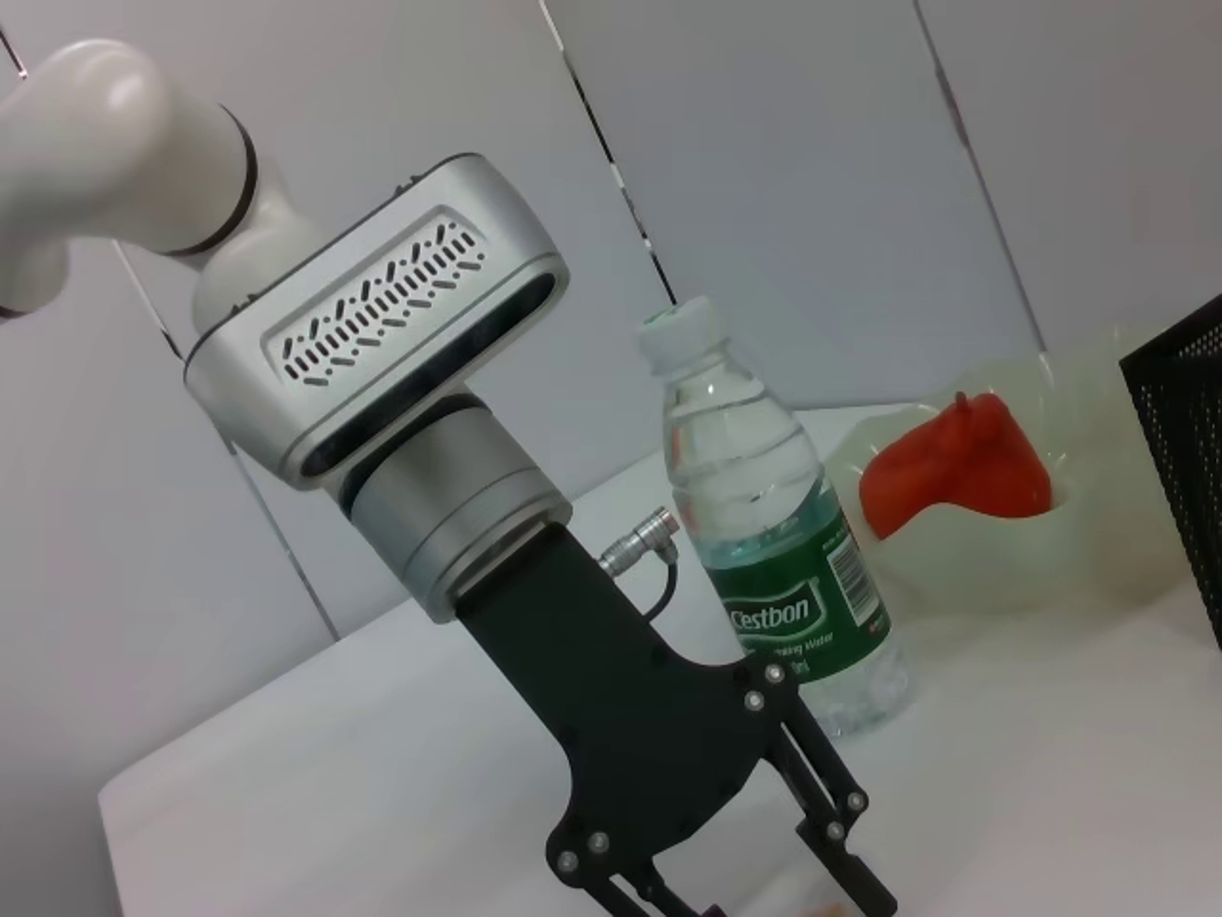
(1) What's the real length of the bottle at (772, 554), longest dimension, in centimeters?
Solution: 18
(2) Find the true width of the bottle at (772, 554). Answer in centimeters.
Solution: 6
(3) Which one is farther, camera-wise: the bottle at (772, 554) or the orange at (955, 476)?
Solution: orange
